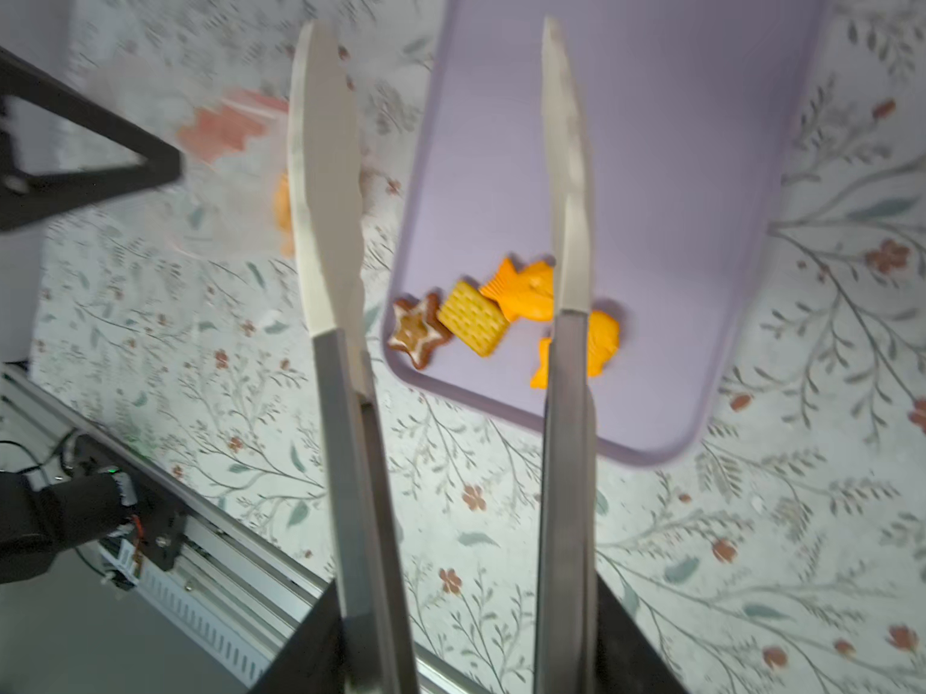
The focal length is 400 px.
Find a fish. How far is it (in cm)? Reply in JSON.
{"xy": [522, 291], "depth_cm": 25.9}
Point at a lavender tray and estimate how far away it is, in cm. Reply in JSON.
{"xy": [691, 71], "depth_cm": 23.6}
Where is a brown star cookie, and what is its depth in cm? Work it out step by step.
Position in the image: (418, 334)
Opposite edges: (405, 298), (428, 362)
Size in the image = √((428 - 405)² + (362 - 298)²) = 68 px
Actual size ≈ 4.8 cm
Depth = focal length · actual size / size in the image = 400 · 4.8 / 68 = 28.2 cm
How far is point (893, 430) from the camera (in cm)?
20.6
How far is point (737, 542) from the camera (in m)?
0.233
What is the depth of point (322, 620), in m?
0.072
